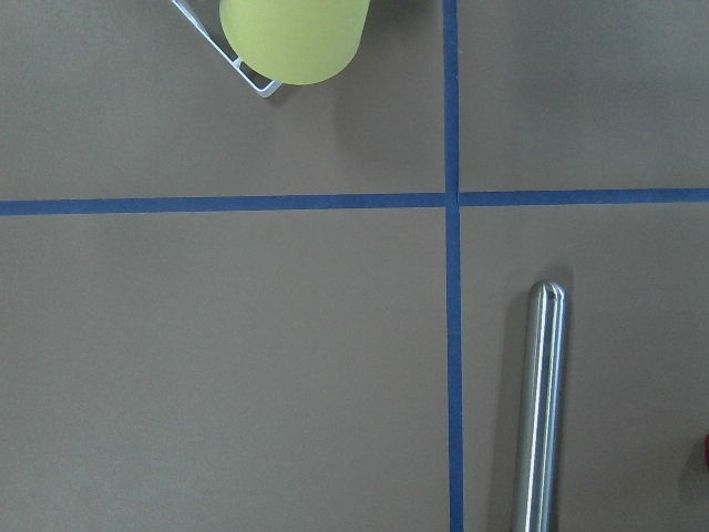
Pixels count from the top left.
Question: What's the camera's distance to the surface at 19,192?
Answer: 35.8 cm.

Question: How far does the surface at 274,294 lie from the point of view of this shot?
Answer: 36.1 cm.

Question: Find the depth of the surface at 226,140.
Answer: 35.7 cm.

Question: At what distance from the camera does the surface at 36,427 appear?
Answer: 36.4 cm.

